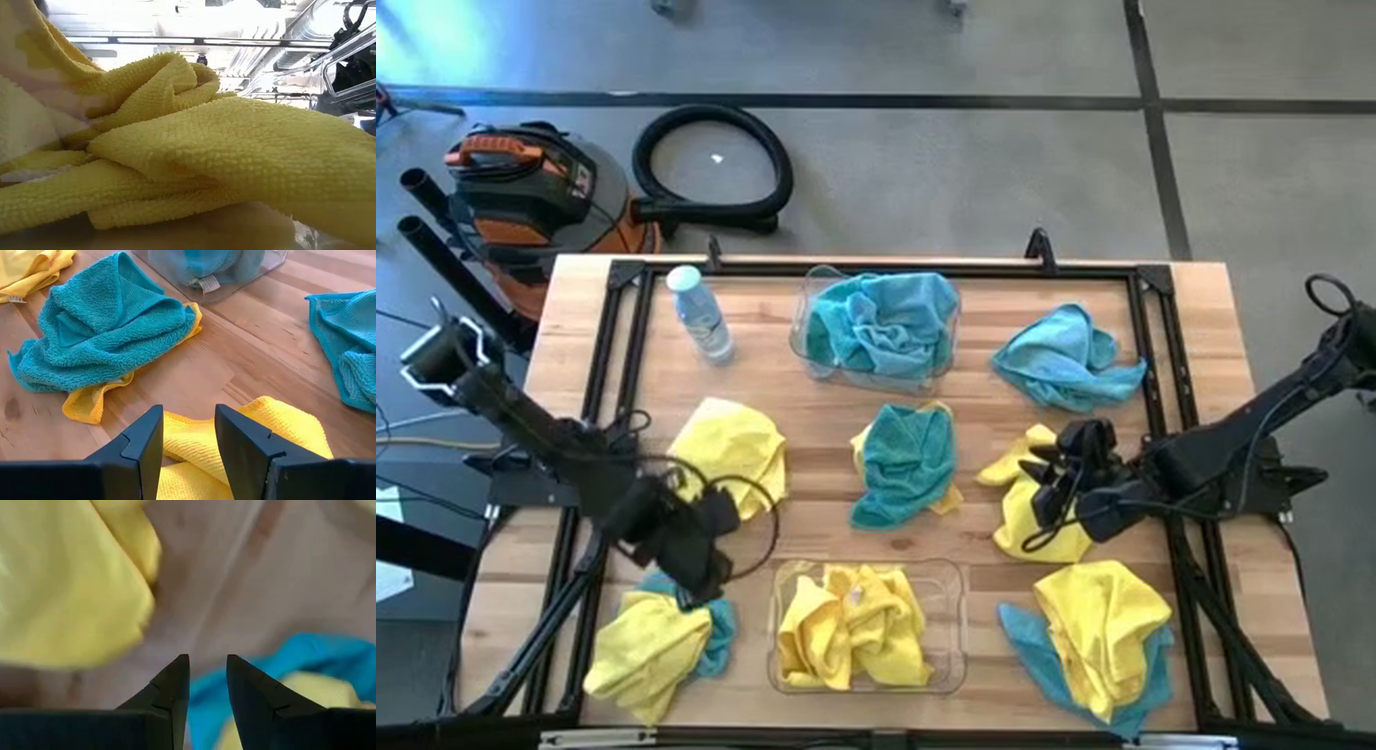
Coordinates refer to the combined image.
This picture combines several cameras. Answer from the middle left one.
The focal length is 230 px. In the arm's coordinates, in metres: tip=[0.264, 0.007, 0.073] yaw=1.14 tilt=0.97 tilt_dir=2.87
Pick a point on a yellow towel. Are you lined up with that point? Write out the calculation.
Yellow towel: at (289, 423)
Spot straight below the gripper: (202, 446)
Gap right in the picture ≈ 0.056 m
Gap up in the picture ≈ 0.009 m
Picture right, in the arm's axes = (cos(yaw), sin(yaw)) = (cos(1.14), sin(1.14)) = (0.418, 0.909)
Picture up, in the arm's axes = (-sin(yaw), cos(yaw)) = (-0.909, 0.418)
Move = gap right × picture right + gap up × picture up = 0.056 × (0.418, 0.909) + 0.009 × (-0.909, 0.418) = (0.015, 0.055) m
New position = tip + move = (0.264, 0.007) + (0.015, 0.055) = (0.279, 0.062) m
Length of the move = √(0.015² + 0.055²) = 0.057 m
Lined up (within 0.02 m)? 0.057 ≥ 0.02, so no
